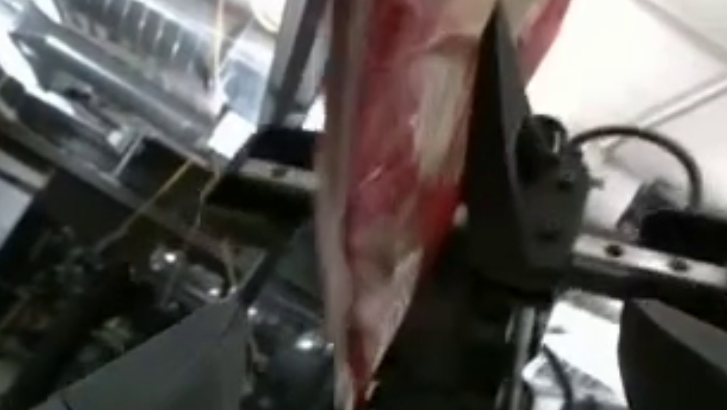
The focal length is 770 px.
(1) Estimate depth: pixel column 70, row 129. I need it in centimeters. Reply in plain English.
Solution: Along the camera's viewing axis, pixel column 70, row 129 is 547.0 centimeters out.
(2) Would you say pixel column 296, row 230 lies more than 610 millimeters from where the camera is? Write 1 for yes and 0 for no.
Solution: 0
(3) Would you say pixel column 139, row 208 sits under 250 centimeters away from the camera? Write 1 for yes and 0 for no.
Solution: 0
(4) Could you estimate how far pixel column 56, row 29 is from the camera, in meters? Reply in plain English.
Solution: Pixel column 56, row 29 lies at roughly 5.293 meters from the camera.
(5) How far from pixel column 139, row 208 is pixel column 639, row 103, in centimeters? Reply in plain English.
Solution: The distance of pixel column 639, row 103 from pixel column 139, row 208 is about 355.2 centimeters.
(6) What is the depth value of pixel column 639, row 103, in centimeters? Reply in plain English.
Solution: Pixel column 639, row 103 lies at roughly 338.2 centimeters from the camera.
